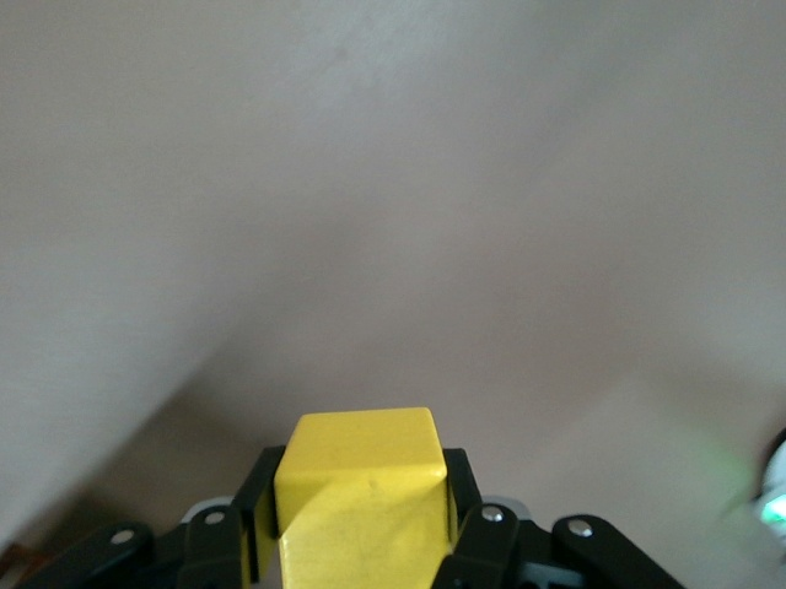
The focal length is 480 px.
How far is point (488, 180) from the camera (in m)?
0.413
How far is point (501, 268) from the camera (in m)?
0.440
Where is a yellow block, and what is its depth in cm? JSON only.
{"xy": [361, 475], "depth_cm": 13.0}
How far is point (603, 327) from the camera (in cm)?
47.9
